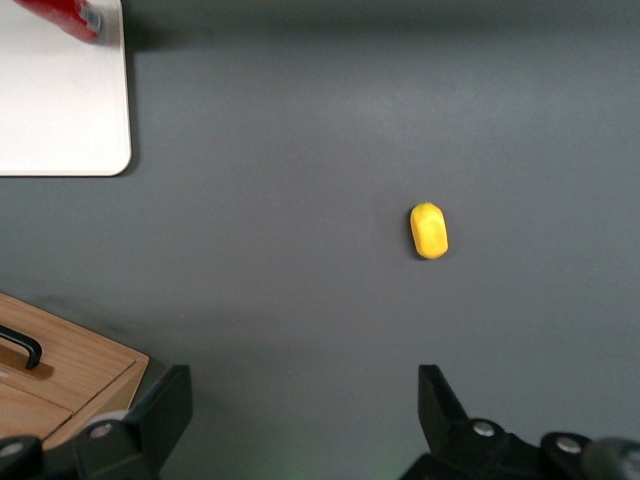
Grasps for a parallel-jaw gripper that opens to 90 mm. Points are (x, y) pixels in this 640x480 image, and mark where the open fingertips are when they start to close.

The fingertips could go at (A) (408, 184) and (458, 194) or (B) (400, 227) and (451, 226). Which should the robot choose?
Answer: B

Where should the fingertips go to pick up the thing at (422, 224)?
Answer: [[398, 233], [452, 222]]

